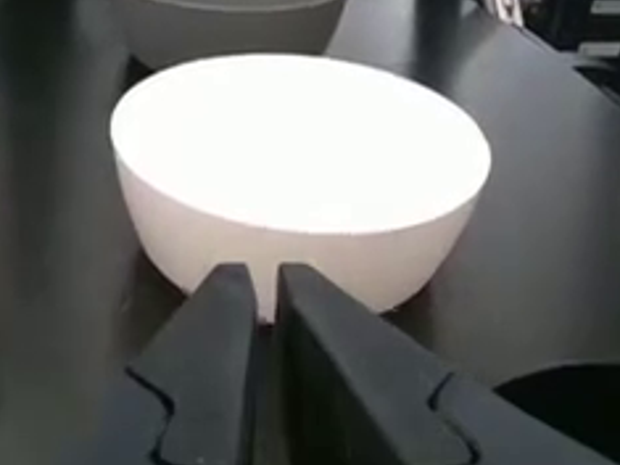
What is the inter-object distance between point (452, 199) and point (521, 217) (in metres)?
0.12

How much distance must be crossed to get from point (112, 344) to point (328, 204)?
139 mm

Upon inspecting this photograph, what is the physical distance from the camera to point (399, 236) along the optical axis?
31.1 cm

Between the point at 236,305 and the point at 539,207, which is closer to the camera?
the point at 236,305

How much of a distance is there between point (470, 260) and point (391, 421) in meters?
0.34

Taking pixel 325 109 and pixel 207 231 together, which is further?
pixel 325 109

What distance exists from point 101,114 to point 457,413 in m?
0.43

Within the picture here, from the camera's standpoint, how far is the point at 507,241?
0.41 metres

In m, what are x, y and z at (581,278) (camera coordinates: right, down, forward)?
(0.117, 0.019, 0.397)

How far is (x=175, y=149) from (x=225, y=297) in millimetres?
310

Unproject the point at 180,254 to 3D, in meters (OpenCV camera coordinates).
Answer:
(-0.050, 0.008, 0.325)

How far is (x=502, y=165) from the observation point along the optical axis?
47.6cm

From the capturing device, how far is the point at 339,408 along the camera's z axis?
78mm

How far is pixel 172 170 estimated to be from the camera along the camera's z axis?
0.39m

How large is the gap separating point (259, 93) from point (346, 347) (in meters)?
0.35

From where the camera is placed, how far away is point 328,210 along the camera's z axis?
0.41 meters

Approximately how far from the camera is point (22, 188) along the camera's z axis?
1.319 ft

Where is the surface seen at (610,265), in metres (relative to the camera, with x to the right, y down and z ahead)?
(0.133, 0.014, 0.410)

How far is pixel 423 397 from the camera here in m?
0.07

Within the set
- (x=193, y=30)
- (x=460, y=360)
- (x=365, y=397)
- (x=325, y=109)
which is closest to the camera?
(x=365, y=397)

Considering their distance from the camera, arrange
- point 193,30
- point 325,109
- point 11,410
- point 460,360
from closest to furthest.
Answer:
point 11,410 < point 460,360 < point 325,109 < point 193,30

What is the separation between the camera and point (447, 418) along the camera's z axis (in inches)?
2.71

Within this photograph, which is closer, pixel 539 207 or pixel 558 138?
pixel 539 207
